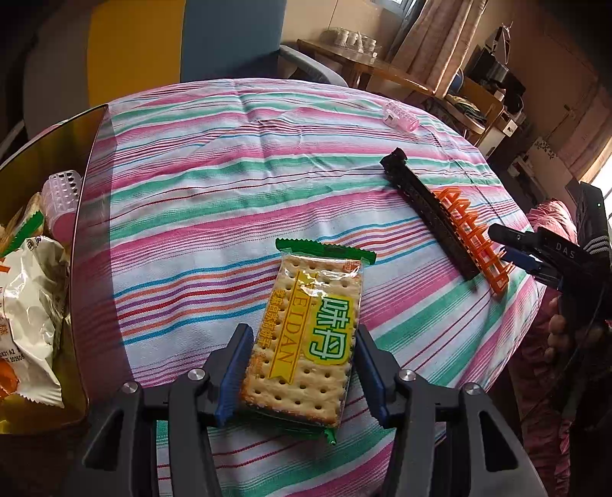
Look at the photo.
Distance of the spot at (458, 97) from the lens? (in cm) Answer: ~98.3 cm
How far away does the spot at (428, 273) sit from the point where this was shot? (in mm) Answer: ~174 mm
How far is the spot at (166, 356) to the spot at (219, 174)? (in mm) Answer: ~148 mm
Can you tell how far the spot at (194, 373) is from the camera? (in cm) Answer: ~7.4 cm
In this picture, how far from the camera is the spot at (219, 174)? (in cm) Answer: ~18.0 cm
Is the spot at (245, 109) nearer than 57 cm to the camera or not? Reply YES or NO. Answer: YES
